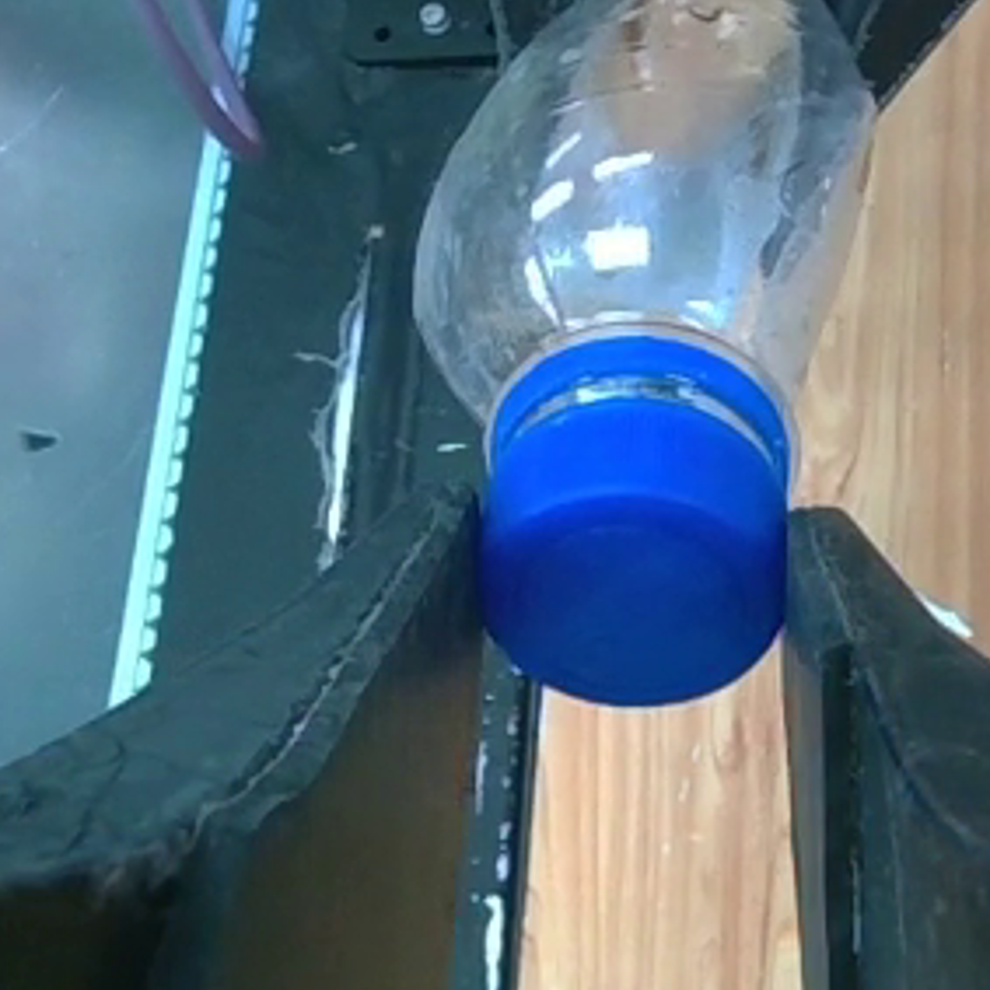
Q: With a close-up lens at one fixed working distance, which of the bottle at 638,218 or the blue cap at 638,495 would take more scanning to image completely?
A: The bottle.
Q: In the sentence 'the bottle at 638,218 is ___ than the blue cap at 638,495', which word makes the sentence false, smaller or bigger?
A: Smaller.
